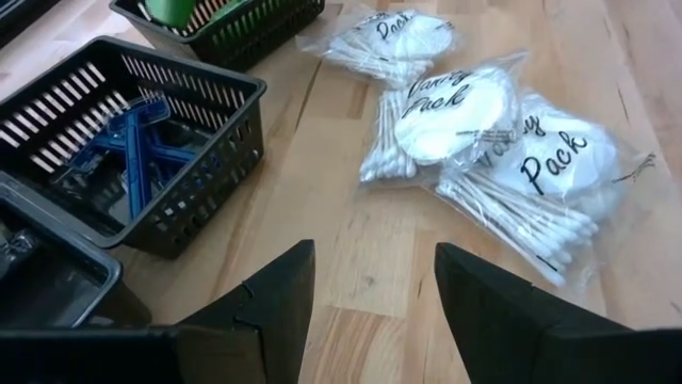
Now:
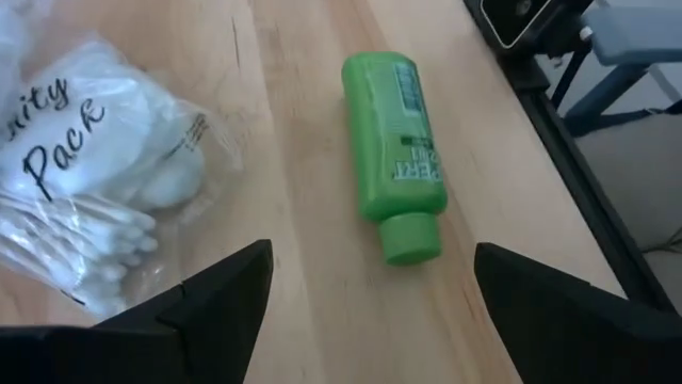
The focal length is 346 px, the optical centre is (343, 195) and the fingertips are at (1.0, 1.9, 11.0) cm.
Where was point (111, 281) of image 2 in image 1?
[565, 262]
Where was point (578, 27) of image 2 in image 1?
out of view
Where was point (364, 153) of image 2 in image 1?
out of view
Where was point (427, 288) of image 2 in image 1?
out of view
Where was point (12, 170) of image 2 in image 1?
[503, 169]
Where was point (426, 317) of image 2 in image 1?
out of view
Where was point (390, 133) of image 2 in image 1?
out of view
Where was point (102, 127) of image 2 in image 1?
[586, 151]
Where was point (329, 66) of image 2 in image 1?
out of view
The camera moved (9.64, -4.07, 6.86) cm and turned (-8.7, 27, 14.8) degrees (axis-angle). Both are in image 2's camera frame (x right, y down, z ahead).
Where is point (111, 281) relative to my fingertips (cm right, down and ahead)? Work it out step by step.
Match in image 1: (565, 262)
Lens distortion: small
With the camera's turn undone = (565, 262) rotated by (8.7, -27, -14.8) degrees = (379, 172)
Parallax in x = 379 - 111 = 268 px
Pixels from centre = 379 - 343 = 36 px
Depth = (focal length × move right - pixels from centre × move ahead) / parallax = (346 × 9.64 - 36 × 6.86) / 268 = (3335.44 - 246.96) / 268 = 3088.48 / 268 = 11.5 cm
Right of the camera = (x - centre x) × depth / focal length = (111 - 343) × 11.5 / 346 = -7.7 cm
Down from the camera = (y - centre y) × depth / focal length = (281 - 195) × 11.5 / 346 = 2.9 cm
Offset = (right, down, depth) - fingertips = (-7.7, 2.9, 11.5) - (1.0, 1.9, 11.0) = (-8.7, 1.0, 0.5) cm
Between the fingers? no
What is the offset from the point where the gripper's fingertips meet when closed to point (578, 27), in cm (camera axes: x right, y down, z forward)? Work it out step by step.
Match in image 1: out of view, so can't triangulate
Estimated depth ≈ 17.5 cm
Right of the camera ≈ 12.0 cm
Down from the camera ≈ -8.6 cm
Offset = (right, down, depth) - fingertips = (12.0, -8.6, 17.5) - (1.0, 1.9, 11.0) = (11.0, -10.5, 6.5) cm
Between the fingers? no
